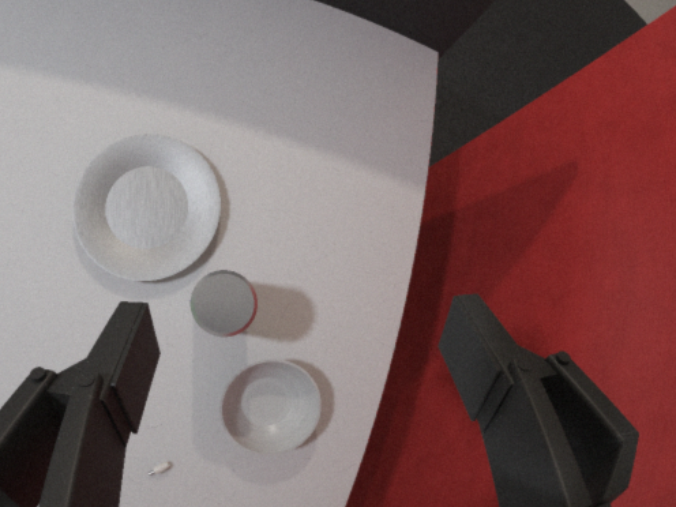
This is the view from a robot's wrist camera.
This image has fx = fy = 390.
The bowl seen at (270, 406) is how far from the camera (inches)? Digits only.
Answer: 18.6
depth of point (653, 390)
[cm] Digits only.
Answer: 36.2
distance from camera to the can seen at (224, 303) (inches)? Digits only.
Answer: 14.0
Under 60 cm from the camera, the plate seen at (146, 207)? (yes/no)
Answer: yes
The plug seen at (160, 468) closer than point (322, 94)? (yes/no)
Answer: yes
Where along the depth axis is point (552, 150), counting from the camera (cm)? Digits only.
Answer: 66.4
